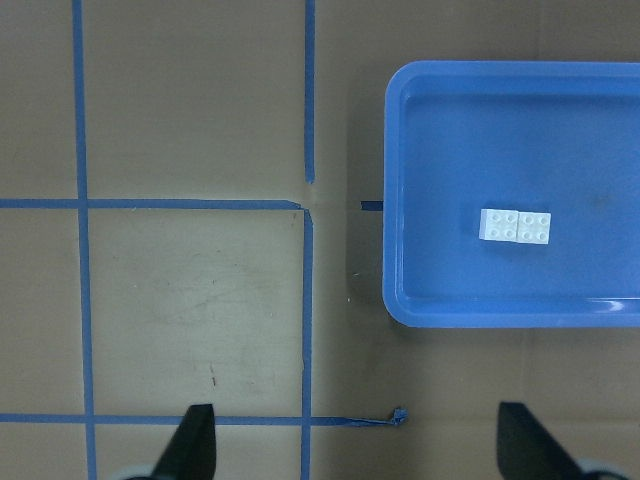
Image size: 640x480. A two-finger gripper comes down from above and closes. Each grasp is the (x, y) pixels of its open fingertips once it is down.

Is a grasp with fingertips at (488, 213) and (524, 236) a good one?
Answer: No

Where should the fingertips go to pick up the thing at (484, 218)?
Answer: [[507, 249], [513, 200]]

